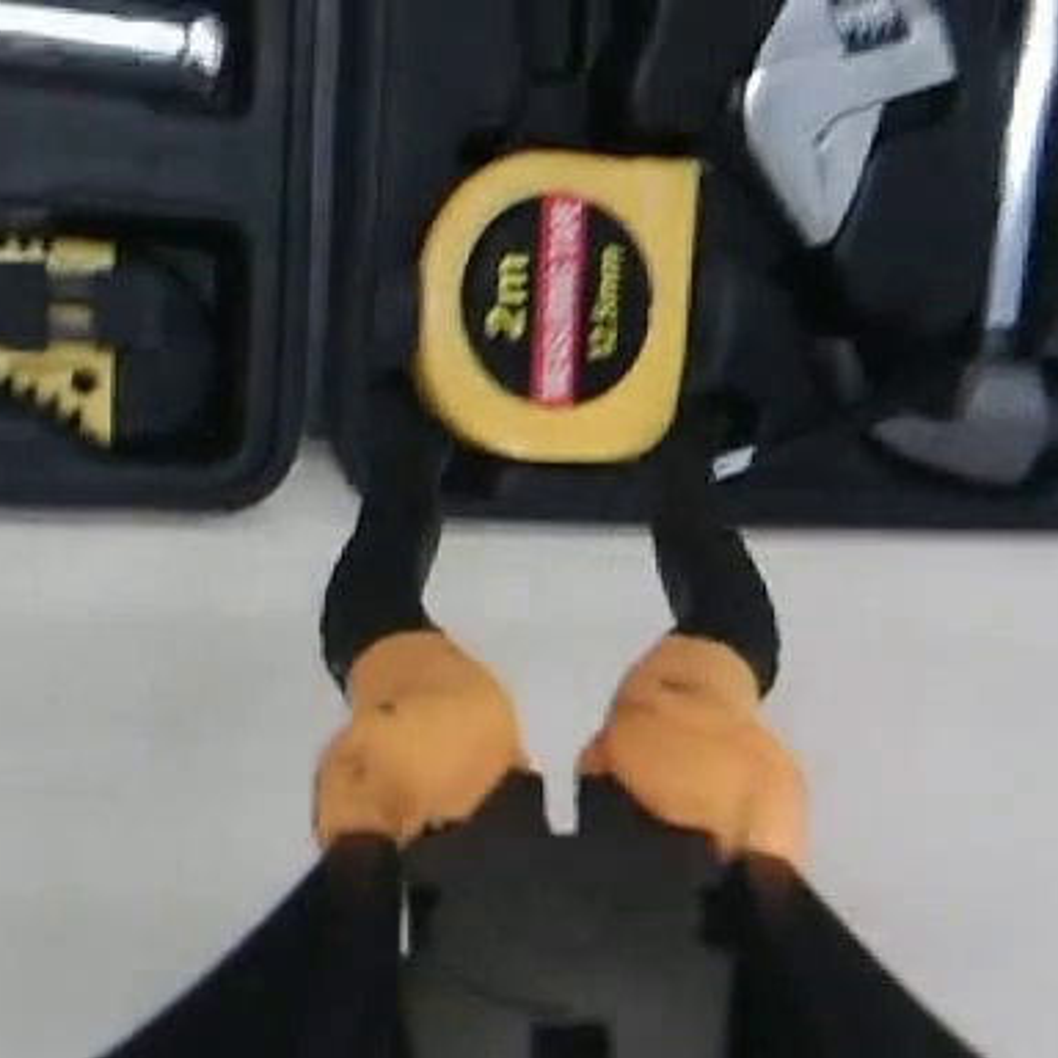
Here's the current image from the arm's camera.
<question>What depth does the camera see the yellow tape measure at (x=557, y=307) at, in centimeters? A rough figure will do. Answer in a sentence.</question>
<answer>In this image, the depth of the yellow tape measure at (x=557, y=307) is roughly 27 centimeters.</answer>
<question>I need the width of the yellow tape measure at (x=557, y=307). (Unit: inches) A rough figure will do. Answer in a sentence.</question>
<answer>The span of the yellow tape measure at (x=557, y=307) from edge to edge is 2 inches.</answer>
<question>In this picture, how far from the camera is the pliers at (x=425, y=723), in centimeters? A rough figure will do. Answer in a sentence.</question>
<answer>The camera is separated from the pliers at (x=425, y=723) by 12 centimeters.</answer>
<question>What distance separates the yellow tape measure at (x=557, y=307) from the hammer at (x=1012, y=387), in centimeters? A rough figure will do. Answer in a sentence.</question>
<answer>Taking depth into account, the yellow tape measure at (x=557, y=307) and the hammer at (x=1012, y=387) are 11 centimeters apart.</answer>
